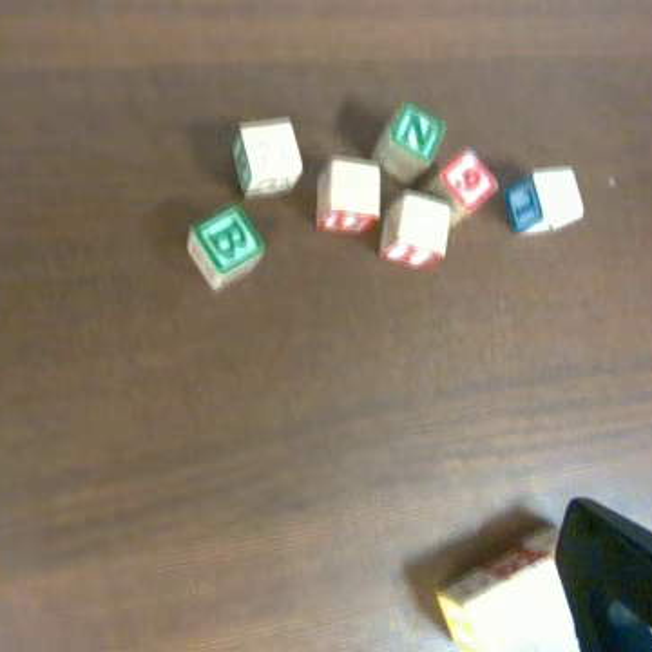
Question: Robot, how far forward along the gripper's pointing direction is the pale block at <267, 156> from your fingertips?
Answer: ~26.8 cm.

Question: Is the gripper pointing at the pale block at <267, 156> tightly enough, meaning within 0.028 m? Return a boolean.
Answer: True

